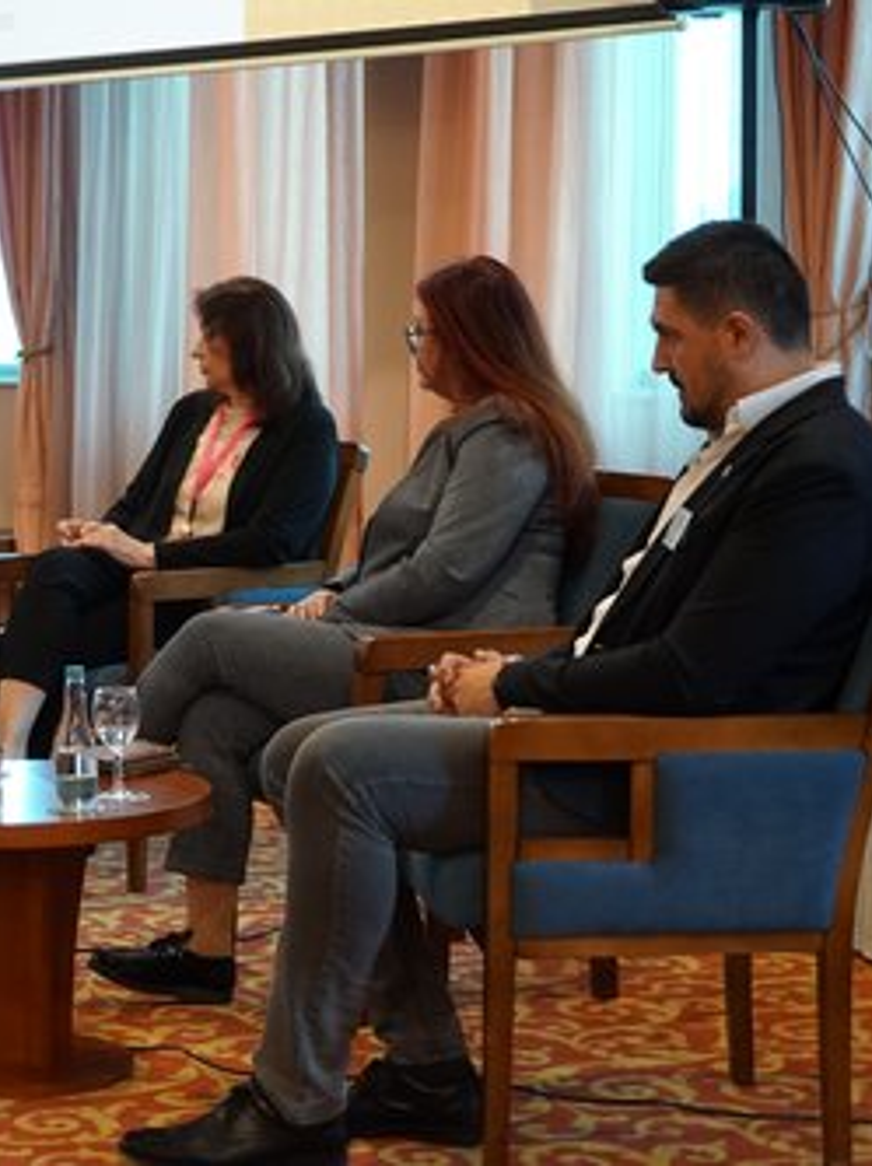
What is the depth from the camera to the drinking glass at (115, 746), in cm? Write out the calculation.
Edge pixels: (114, 685), (114, 800)
Actual size parallel to the image plane ≈ 17.7 cm
Size in the image = 800 − 685 = 115 px
Focal length ≈ 2770 px
Depth = focal length × actual size ÷ size in the image = 2770 × 17.7 ÷ 115 = 426.3 cm
